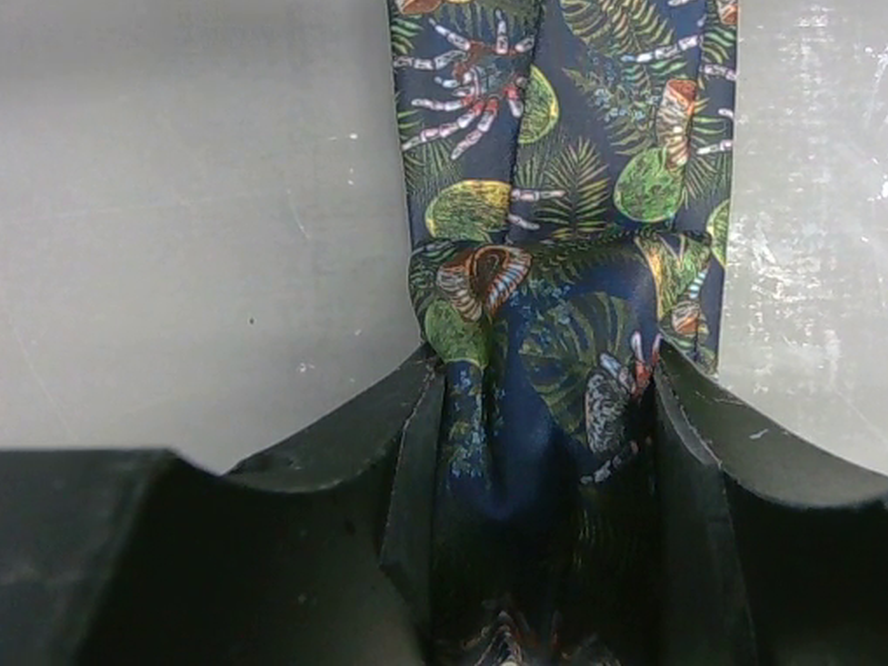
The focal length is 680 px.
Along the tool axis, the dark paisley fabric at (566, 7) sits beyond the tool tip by 4.6 cm.
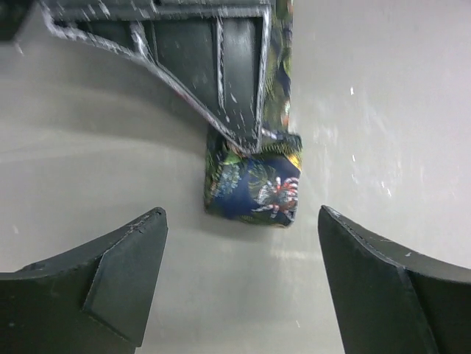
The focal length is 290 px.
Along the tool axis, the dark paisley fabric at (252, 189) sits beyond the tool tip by 2.4 cm.
